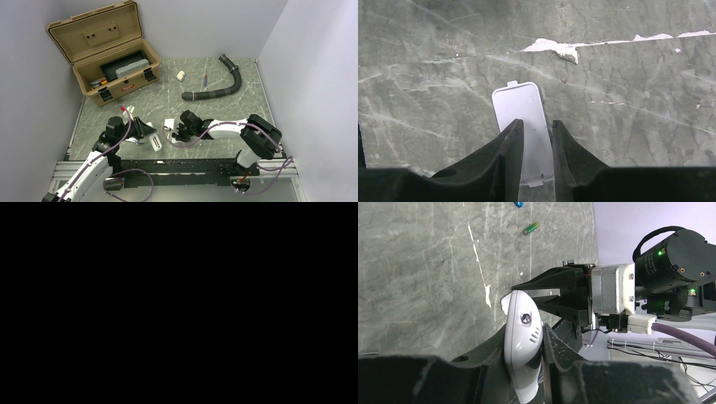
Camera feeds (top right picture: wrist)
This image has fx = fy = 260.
> Is pixel (562,108) less than 80 mm away from where the picture was taken?
No.
> Find the depth of the bench @ (647,71). (in mm) Leave out the unit.
150
> From the camera, how far is pixel (394,19) in mm? Leave out the unit.
149
> How far into the scene is the small white cover @ (517,100), counting from the camera in mm? Leave out the unit.
153
> what depth is pixel (542,54) at
(in mm) Leave out the unit.
150
